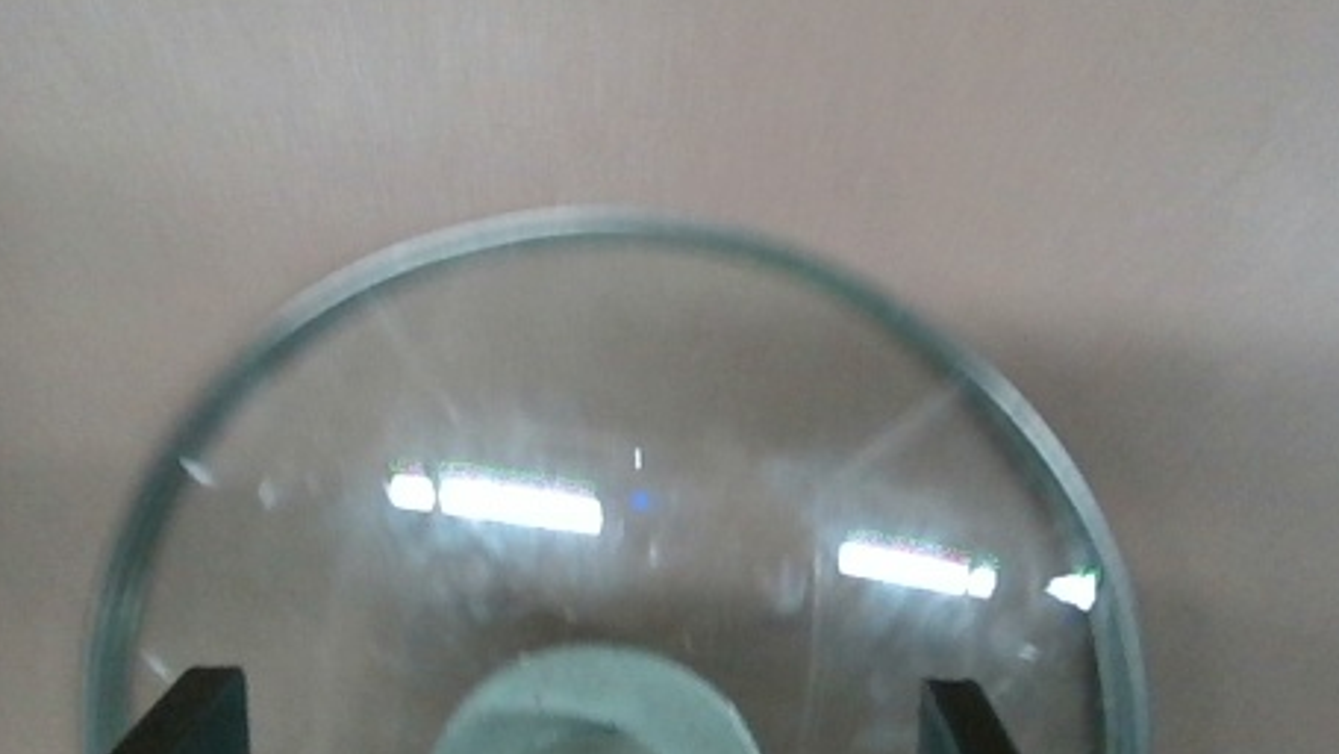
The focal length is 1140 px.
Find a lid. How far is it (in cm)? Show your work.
Pixel: (584, 528)
Opposite edges: (101, 606), (1131, 606)
Apparent size = 1131 - 101 = 1030 px
Real size ≈ 23.8 cm
Distance from the camera = focal length × real size / apparent size = 1140 × 23.8 / 1030 = 26.3 cm
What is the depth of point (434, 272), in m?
0.26
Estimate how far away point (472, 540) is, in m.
0.26
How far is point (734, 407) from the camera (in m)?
0.26
